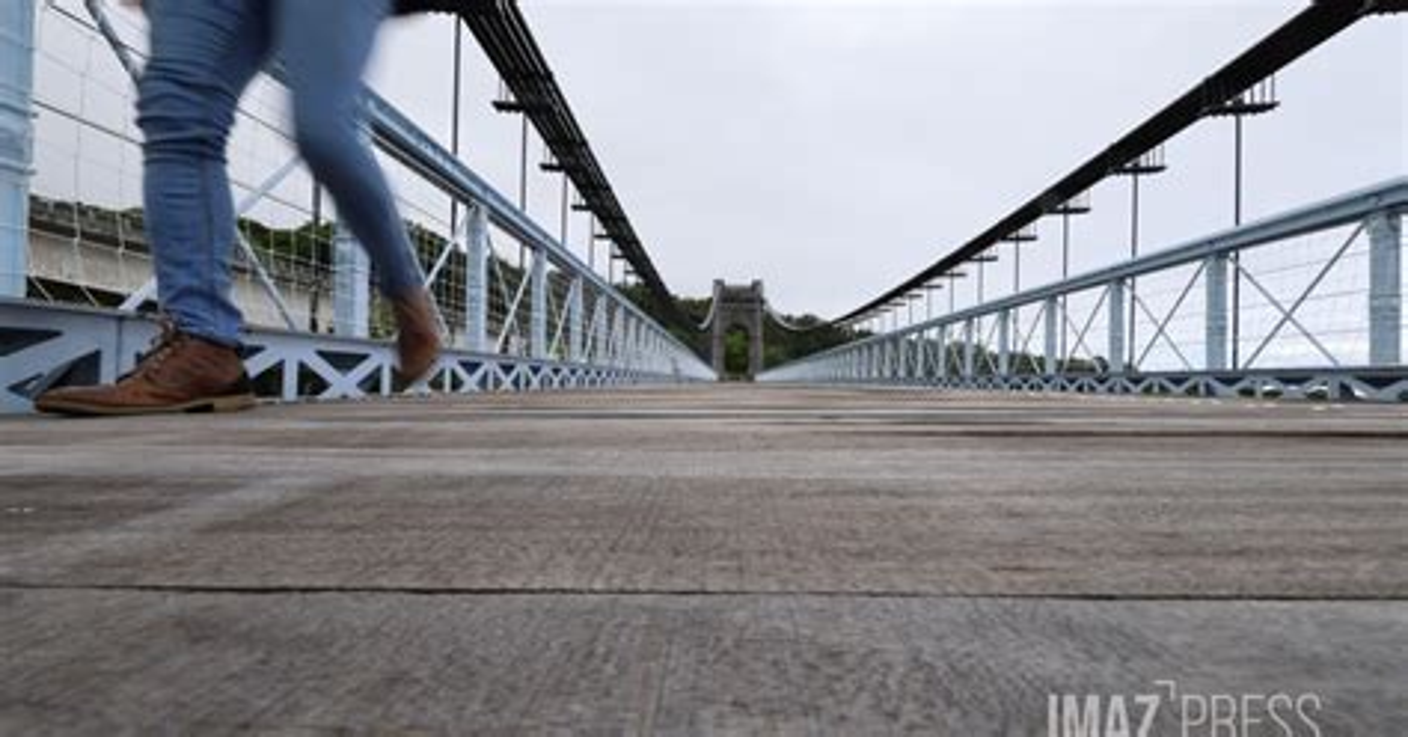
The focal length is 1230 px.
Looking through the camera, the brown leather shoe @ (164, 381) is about 159 cm away.
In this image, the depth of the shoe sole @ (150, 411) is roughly 161 cm.
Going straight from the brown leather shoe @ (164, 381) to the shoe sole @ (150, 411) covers 5 cm.
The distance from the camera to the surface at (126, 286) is 189 cm.
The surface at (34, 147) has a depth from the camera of 177 cm.
